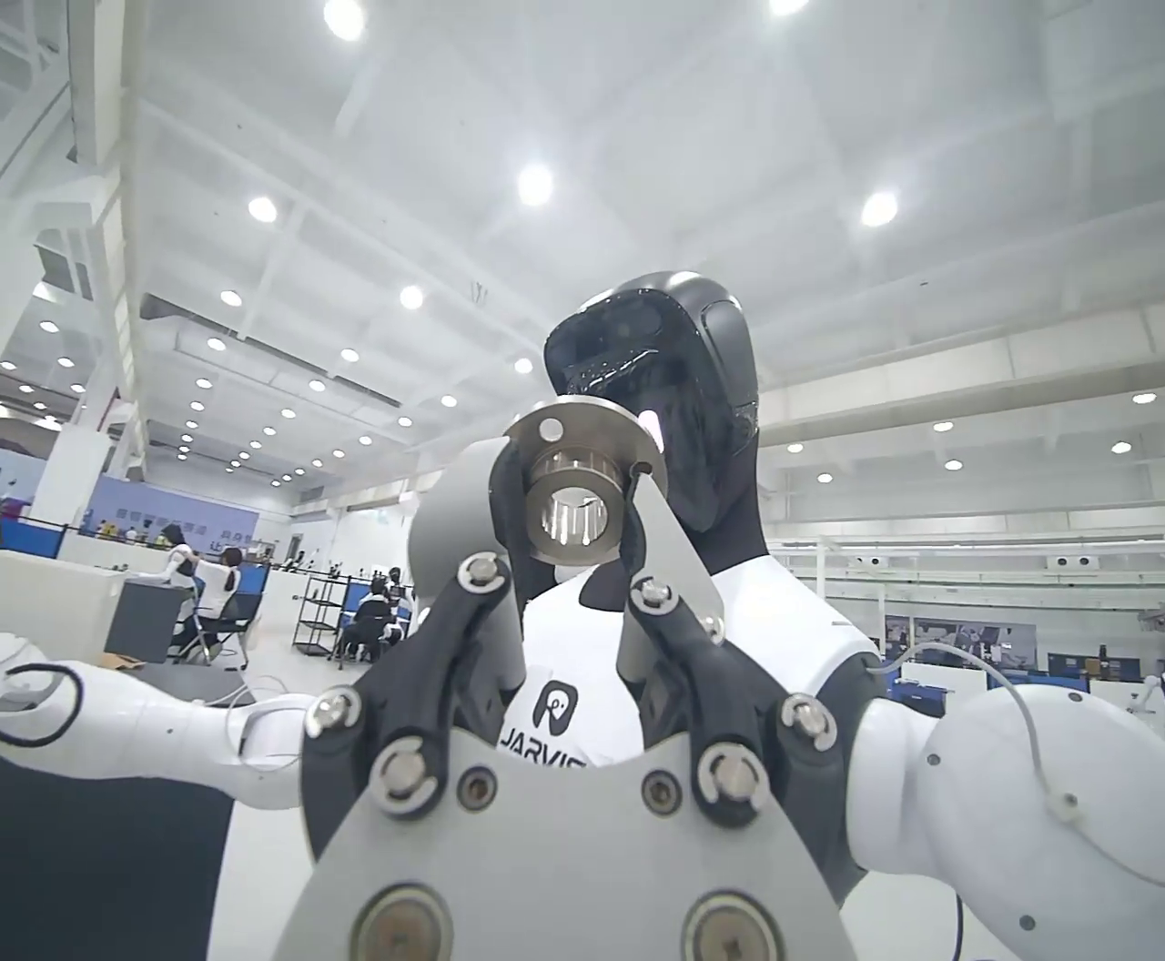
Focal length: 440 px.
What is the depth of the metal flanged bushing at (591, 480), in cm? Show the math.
Physical span ≈ 5.2 cm
Edges: (574, 396), (608, 560)
Apparent span = sqrt((608 - 574)^2 + (560 - 396)^2) = 167 px
Distance = focal length * physical span / apparent span = 440 * 5.2 / 167 = 13.7 cm
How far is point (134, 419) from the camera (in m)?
6.348
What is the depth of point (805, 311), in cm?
502.3
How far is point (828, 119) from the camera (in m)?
3.349
